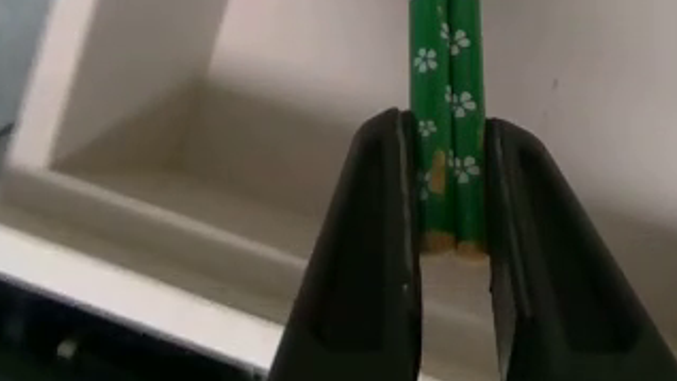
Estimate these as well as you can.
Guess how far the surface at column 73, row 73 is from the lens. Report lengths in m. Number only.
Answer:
0.280
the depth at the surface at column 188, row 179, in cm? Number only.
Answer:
39.5
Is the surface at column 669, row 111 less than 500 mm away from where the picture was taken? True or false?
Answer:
True
